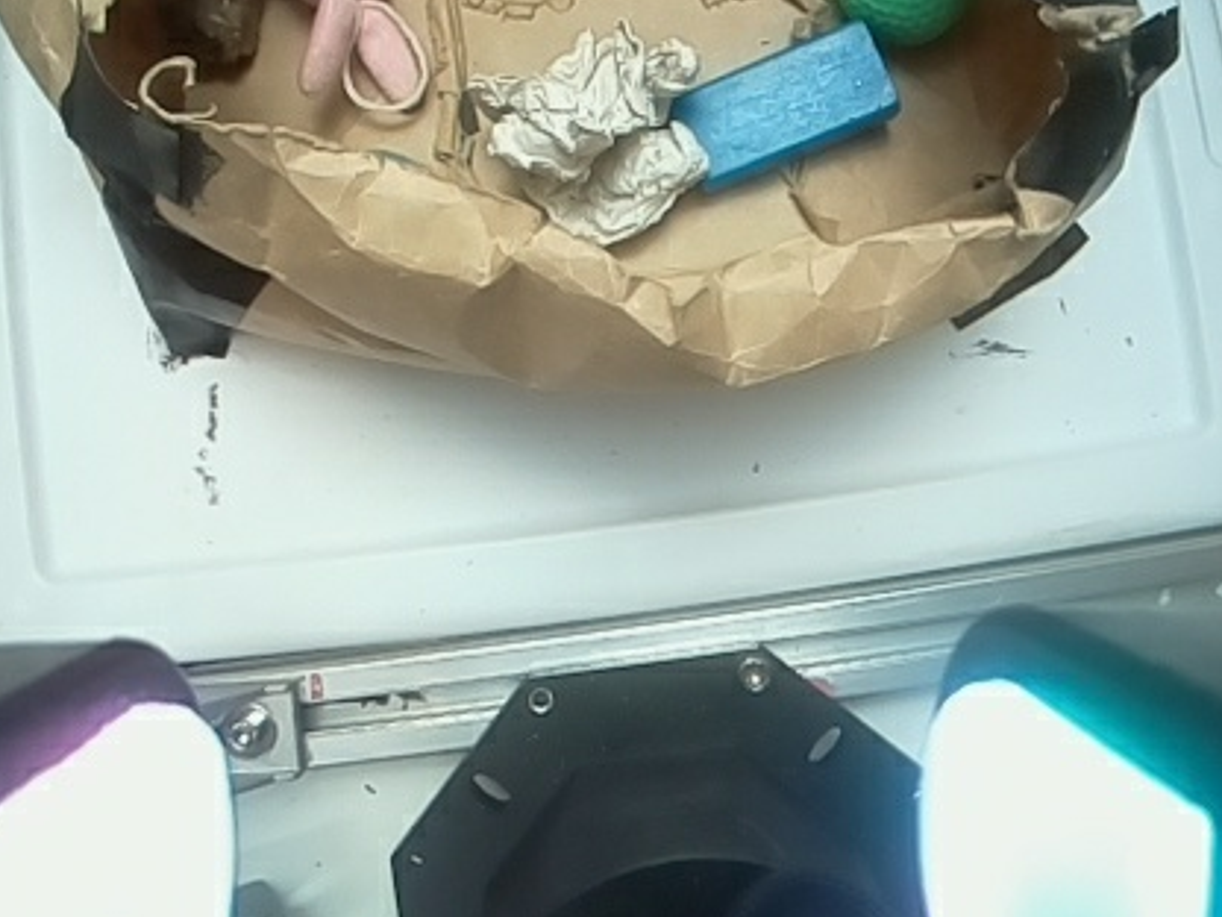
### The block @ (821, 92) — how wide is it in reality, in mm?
approx. 29 mm

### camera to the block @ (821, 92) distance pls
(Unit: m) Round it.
approx. 0.28 m

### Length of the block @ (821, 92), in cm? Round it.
approx. 6 cm

